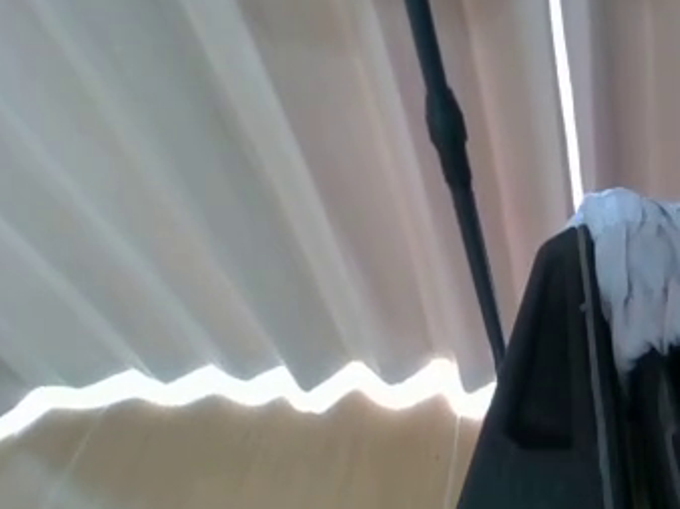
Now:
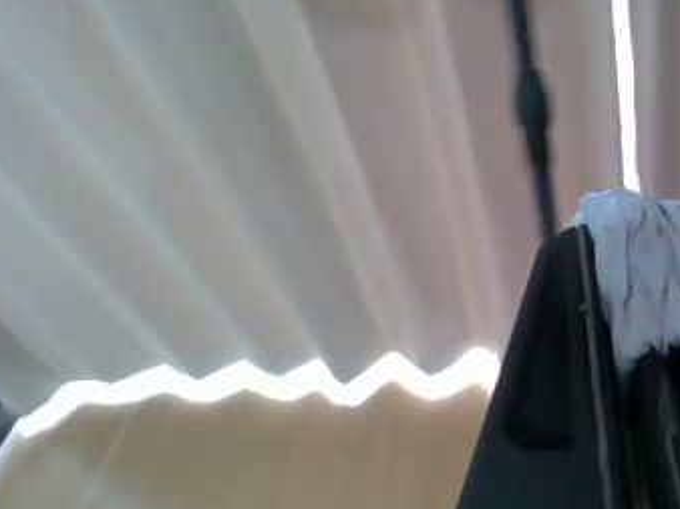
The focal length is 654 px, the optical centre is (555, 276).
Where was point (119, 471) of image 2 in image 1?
[85, 476]
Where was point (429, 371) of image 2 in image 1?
[391, 381]
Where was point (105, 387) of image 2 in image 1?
[73, 392]
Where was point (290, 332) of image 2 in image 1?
[255, 340]
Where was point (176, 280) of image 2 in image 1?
[139, 287]
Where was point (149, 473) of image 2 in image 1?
[115, 478]
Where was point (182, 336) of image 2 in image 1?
[150, 342]
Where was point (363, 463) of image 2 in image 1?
[324, 470]
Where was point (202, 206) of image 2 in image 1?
[161, 215]
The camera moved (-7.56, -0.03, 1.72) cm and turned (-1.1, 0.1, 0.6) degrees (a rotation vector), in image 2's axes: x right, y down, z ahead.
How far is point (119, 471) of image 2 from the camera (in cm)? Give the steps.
In image 1: (85, 476)
Lens distortion: too large to triangulate
Depth by eye ≈ 127.0 cm
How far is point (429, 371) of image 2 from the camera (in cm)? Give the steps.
In image 1: (391, 381)
Lens distortion: small
Corrected for the turn = (391, 381) rotated by (1.1, -0.1, -0.6) degrees = (391, 370)
Disparity in x = 391 - 429 = -38 px
Pixels from centre = 391 - 555 = -164 px
Depth = (focal length · move right - pixels from centre · move ahead) / disparity = (654 · (-7.56) - (-164) · 1.72) / (-38) = (-4944.24 - (-282.08)) / (-38) = -4662.16 / (-38) = 122.7 cm
